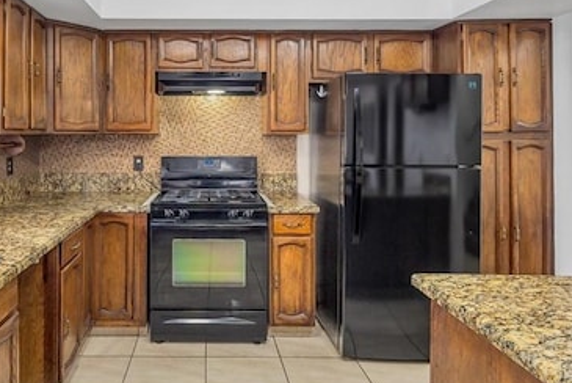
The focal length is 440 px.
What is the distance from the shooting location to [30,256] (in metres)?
1.66

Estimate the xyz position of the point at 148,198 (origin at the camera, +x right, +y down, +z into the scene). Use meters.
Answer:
(-1.02, 0.05, 3.17)

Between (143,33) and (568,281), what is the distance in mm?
2773

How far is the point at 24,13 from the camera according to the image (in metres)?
2.27

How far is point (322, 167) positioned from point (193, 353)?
151 centimetres

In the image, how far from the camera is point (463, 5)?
2.92 meters

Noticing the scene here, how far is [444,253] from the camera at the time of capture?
3.00 metres

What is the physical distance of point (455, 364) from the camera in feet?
4.94

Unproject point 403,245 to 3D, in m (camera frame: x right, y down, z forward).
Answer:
(0.69, 0.31, 2.94)

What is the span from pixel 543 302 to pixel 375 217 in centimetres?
152

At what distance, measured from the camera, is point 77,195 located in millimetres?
3257

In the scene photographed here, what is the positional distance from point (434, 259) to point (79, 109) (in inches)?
99.2

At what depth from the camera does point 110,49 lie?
3004 mm

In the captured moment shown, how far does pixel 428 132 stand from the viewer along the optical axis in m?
2.86

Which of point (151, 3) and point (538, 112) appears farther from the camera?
point (538, 112)

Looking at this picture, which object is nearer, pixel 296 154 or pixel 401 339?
pixel 401 339

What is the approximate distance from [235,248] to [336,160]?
87 centimetres

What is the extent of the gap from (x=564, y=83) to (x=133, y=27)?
9.78ft

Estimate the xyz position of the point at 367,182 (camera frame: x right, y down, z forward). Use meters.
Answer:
(0.47, -0.07, 2.84)

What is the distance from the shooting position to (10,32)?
210 centimetres
